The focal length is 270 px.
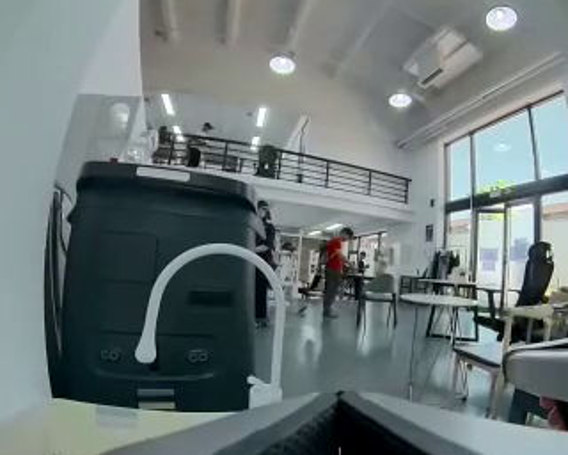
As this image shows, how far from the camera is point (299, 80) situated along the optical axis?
5906 mm

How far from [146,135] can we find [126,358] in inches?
23.31

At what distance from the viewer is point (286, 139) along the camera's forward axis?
6325 mm

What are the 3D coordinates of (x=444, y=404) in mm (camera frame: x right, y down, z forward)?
(995, 1128, 1293)

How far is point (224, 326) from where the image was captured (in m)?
0.706

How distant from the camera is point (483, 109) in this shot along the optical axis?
4.438 meters

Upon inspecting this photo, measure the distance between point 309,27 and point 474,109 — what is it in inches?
150.68

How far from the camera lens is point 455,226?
5.345m

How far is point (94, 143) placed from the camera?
1.728 meters

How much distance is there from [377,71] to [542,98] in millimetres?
3483

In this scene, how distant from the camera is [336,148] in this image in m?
6.293

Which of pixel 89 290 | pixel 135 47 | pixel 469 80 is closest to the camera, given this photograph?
pixel 89 290

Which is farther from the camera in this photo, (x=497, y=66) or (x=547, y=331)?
(x=497, y=66)

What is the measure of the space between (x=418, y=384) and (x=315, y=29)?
6.118 m

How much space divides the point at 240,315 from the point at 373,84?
6.756 meters

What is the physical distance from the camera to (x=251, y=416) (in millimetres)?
79

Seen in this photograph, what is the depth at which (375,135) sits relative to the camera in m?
6.393

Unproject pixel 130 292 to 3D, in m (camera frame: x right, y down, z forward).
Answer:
(-0.396, 0.157, 0.645)

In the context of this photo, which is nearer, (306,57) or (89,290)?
(89,290)

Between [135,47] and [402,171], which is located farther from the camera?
[402,171]

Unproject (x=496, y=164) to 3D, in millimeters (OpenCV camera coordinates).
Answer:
(4286, -1421, 4449)

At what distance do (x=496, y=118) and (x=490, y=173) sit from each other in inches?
46.37

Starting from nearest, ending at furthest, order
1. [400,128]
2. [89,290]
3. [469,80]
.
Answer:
[89,290]
[469,80]
[400,128]
